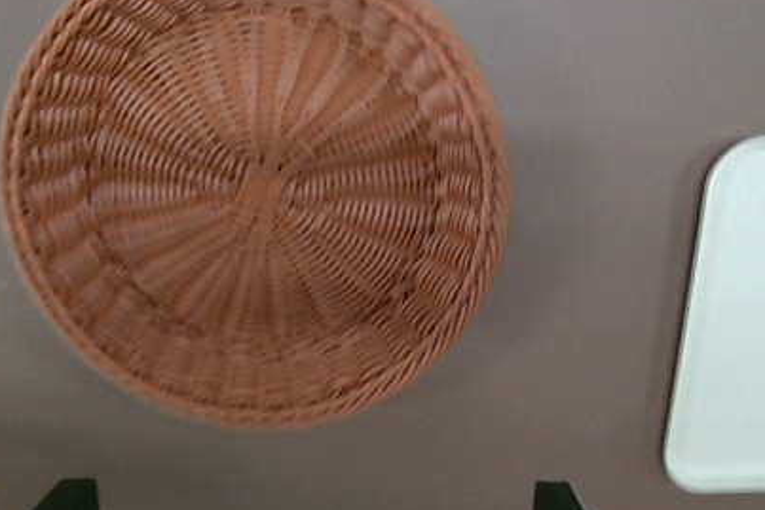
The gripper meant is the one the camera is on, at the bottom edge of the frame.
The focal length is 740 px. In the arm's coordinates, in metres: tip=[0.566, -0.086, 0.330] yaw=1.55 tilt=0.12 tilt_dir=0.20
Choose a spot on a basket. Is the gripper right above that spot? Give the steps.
Basket: at (253, 177)
Where the gripper would land: (341, 198)
Error right in the picture ≈ -0.055 m
Error up in the picture ≈ 0.014 m
Picture right, in the arm's axes = (cos(yaw), sin(yaw)) = (cos(1.55), sin(1.55)) = (0.021, 1.000)
Picture up, in the arm's axes = (-sin(yaw), cos(yaw)) = (-1.000, 0.021)
Move = error right × picture right + error up × picture up = -0.055 × (0.021, 1.000) + 0.014 × (-1.000, 0.021) = (-0.015, -0.055) m
Target = tip + move = (0.566, -0.086) + (-0.015, -0.055) = (0.551, -0.141) m
Length of the move = √((-0.015)² + (-0.055)²) = 0.057 m
Lined up (within 0.02 m)? 0.057 ≥ 0.02, so no
